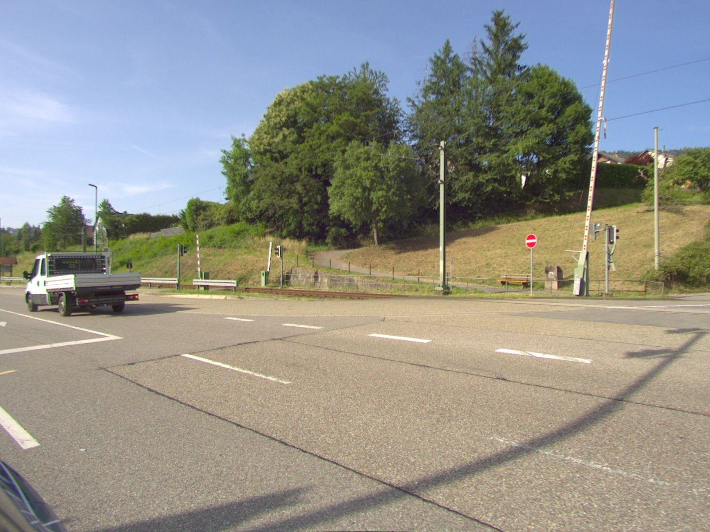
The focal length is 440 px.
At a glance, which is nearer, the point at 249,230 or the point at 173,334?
the point at 173,334

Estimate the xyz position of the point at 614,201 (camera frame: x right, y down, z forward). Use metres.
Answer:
(27.10, -6.61, 45.53)

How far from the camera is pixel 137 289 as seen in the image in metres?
15.4

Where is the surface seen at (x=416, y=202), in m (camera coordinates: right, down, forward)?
(4.96, -4.97, 35.61)

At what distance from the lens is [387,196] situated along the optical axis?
109 feet

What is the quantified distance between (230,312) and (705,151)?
135 feet

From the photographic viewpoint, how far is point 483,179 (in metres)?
41.3

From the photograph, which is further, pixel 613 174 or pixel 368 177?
pixel 613 174

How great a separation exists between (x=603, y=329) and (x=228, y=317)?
10.7 metres

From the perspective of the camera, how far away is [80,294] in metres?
14.4

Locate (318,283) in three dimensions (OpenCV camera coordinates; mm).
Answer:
(-2632, 1272, 32076)

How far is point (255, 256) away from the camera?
41.6 meters

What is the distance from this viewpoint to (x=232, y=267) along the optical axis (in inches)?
1618

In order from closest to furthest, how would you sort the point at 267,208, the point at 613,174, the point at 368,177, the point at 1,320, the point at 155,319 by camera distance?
the point at 155,319
the point at 1,320
the point at 368,177
the point at 267,208
the point at 613,174

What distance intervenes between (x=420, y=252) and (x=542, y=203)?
17.4 m

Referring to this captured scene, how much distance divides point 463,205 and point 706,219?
1839cm

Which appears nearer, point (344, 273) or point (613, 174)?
point (344, 273)

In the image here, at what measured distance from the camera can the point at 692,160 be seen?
35684 mm

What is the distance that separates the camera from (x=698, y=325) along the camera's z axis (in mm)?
9838

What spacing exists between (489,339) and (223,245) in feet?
145

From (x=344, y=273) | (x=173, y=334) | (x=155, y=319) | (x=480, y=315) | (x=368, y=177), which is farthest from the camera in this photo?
(x=368, y=177)

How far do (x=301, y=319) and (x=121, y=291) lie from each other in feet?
21.4

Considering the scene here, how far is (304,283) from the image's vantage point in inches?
1197
